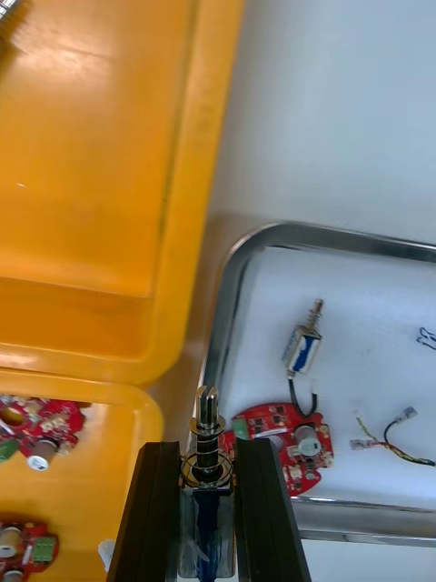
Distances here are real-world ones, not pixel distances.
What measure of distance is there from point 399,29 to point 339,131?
5.9 cm

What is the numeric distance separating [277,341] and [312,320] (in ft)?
0.094

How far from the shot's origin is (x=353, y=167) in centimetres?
21.9

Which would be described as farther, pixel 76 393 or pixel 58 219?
pixel 58 219

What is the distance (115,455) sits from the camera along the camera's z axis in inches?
11.26

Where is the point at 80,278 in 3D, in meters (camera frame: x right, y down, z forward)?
(-0.084, -0.002, 0.233)

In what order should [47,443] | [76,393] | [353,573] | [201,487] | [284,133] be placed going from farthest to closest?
[353,573], [47,443], [284,133], [76,393], [201,487]

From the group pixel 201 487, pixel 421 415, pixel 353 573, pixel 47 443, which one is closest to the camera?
pixel 201 487

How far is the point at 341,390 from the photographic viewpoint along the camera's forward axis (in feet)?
0.906

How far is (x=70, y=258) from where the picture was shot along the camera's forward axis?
228 millimetres

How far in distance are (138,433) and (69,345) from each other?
0.063 metres

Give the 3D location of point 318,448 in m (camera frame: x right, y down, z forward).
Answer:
(0.081, 0.124, 0.263)

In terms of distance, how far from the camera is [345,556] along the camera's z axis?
357 mm

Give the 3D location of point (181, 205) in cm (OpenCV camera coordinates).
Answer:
(-1.2, -3.3, 15.4)

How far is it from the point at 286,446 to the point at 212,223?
186 millimetres

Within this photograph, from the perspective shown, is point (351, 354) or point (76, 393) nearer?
point (76, 393)

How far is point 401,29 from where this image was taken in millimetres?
195

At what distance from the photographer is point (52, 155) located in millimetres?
205

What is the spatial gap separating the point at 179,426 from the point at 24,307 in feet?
0.488

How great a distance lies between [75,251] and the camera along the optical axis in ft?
0.742

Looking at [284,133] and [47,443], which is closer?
[284,133]

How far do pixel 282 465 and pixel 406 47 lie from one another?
29.7cm

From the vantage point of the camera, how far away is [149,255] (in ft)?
0.754
